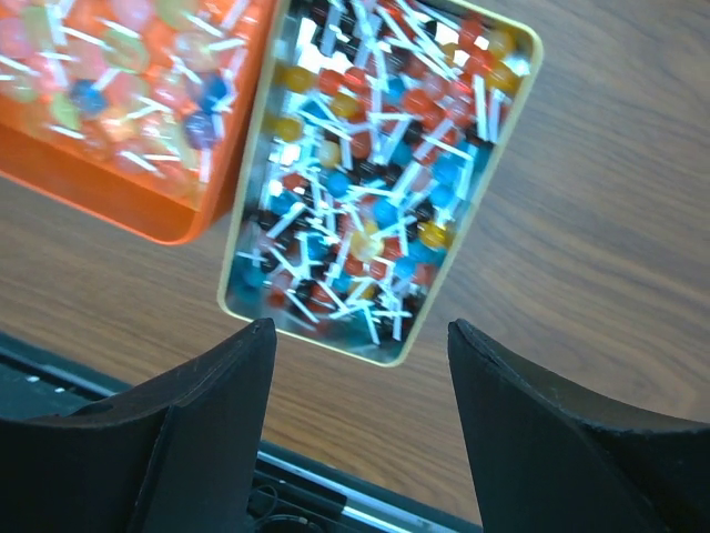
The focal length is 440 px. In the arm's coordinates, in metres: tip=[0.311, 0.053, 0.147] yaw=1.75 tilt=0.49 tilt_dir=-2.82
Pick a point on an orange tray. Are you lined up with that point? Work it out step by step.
Orange tray: pixel (42, 160)
Spot straight below the gripper: (377, 225)
Gap right in the image ≈ -0.195 m
Gap up in the image ≈ 0.039 m
Image right, in the arm's axes = (cos(yaw), sin(yaw)) = (cos(1.75), sin(1.75)) = (-0.178, 0.984)
Image up, in the arm's axes = (-sin(yaw), cos(yaw)) = (-0.984, -0.178)
Move = gap right × image right + gap up × image up = -0.195 × (-0.178, 0.984) + 0.039 × (-0.984, -0.178) = (-0.004, -0.199) m
Goal = tip + move = (0.311, 0.053) + (-0.004, -0.199) = (0.307, -0.146) m
Length of the move = √((-0.004)² + (-0.199)²) = 0.199 m
Lined up (within 0.02 m)? 0.199 ≥ 0.02, so no
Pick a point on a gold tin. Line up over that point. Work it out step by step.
Gold tin: pixel (336, 335)
Spot straight below the gripper: (377, 225)
Gap right in the image ≈ -0.027 m
Gap up in the image ≈ -0.073 m
Image right, in the arm's axes = (cos(yaw), sin(yaw)) = (cos(1.75), sin(1.75)) = (-0.178, 0.984)
Image up, in the arm's axes = (-sin(yaw), cos(yaw)) = (-0.984, -0.178)
Move = gap right × image right + gap up × image up = -0.027 × (-0.178, 0.984) + (-0.073) × (-0.984, -0.178) = (0.077, -0.014) m
Goal = tip + move = (0.311, 0.053) + (0.077, -0.014) = (0.388, 0.039) m
Length of the move = √(0.077² + (-0.014)²) = 0.078 m
Already lined up (within 0.02 m)? 0.078 ≥ 0.02, so no
